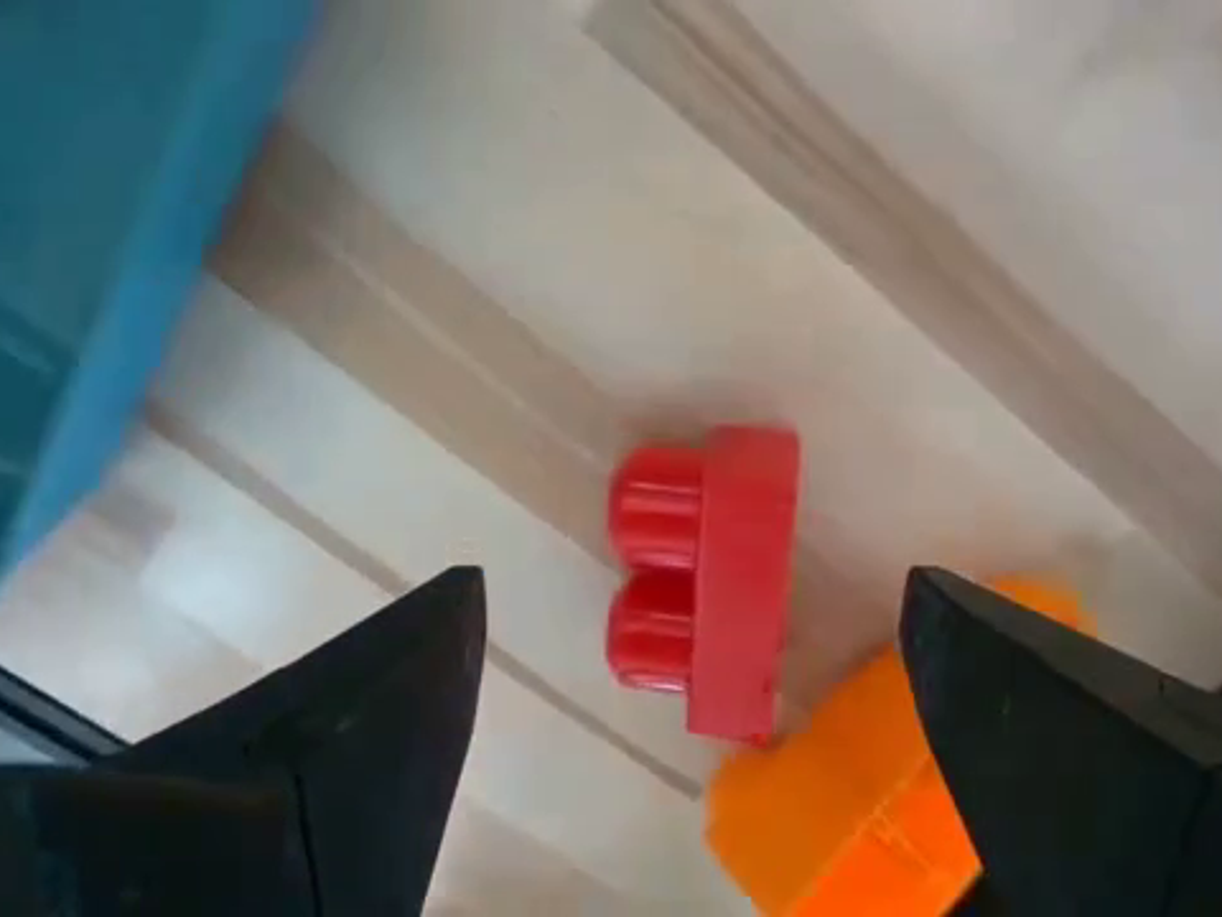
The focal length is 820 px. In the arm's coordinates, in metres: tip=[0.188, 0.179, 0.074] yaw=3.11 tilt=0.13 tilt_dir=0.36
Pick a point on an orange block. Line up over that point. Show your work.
Orange block: pixel (838, 839)
Going straight down, the gripper lands at: (711, 395)
Error right in the picture ≈ 0.031 m
Error up in the picture ≈ -0.079 m
Picture right, in the arm's axes = (cos(yaw), sin(yaw)) = (cos(3.11), sin(3.11)) = (-1.000, 0.032)
Picture up, in the arm's axes = (-sin(yaw), cos(yaw)) = (-0.032, -1.000)
Move = error right · picture right + error up · picture up = 0.031 · (-1.000, 0.032) + (-0.079) · (-0.032, -1.000) = (-0.028, 0.080) m
Goal = tip + move = (0.188, 0.179) + (-0.028, 0.080) = (0.160, 0.259) m
Distance to move = √((-0.028)² + 0.080²) = 0.085 m
Lined up before the move (within 0.02 m)? 0.085 ≥ 0.02, so no
